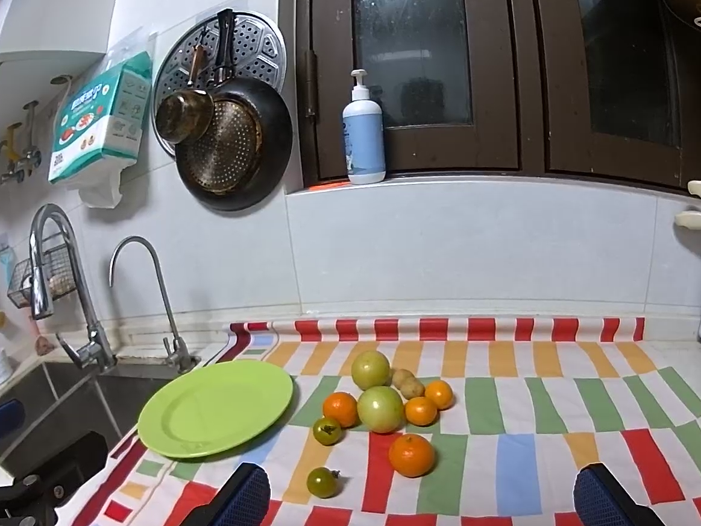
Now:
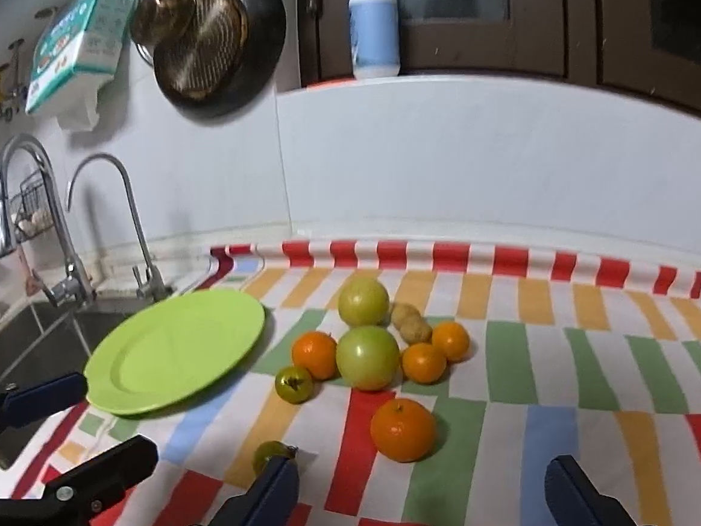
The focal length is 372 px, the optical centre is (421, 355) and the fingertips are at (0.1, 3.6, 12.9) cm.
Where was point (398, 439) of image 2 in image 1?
[410, 459]
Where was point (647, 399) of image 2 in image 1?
[590, 423]
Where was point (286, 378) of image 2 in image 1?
[322, 426]
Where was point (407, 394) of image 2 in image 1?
[411, 432]
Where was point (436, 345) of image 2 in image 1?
[429, 398]
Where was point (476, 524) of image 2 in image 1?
[467, 511]
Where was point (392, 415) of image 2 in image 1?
[405, 443]
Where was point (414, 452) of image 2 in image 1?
[421, 469]
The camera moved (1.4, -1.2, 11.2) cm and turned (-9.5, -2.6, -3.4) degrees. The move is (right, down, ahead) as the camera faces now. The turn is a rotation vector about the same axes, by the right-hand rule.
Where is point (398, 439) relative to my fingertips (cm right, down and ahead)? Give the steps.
Match in image 1: (410, 459)
Lens distortion: too large to triangulate
Depth ~ 22.1 cm
Right of the camera = (x - centre x) * depth / focal length = (398 - 421) * 22.1 / 372 = -1.4 cm
Down from the camera = (y - centre y) * depth / focal length = (439 - 355) * 22.1 / 372 = 5.0 cm
Offset = (right, down, depth) - fingertips = (-1.4, 5.0, 22.1) - (0.1, 3.6, 12.9) = (-1.5, 1.4, 9.2) cm
Would closing now pinch that exact spot? no
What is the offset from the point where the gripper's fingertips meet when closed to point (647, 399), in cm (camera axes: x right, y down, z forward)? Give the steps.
Match in image 1: (590, 423)
Lens distortion: too large to triangulate
Depth ~ 26.9 cm
Right of the camera ~ 18.9 cm
Down from the camera ~ 3.7 cm
Offset = (right, down, depth) - fingertips = (18.9, 3.7, 26.9) - (0.1, 3.6, 12.9) = (18.8, 0.1, 14.0) cm
Would closing now pinch that exact spot? no
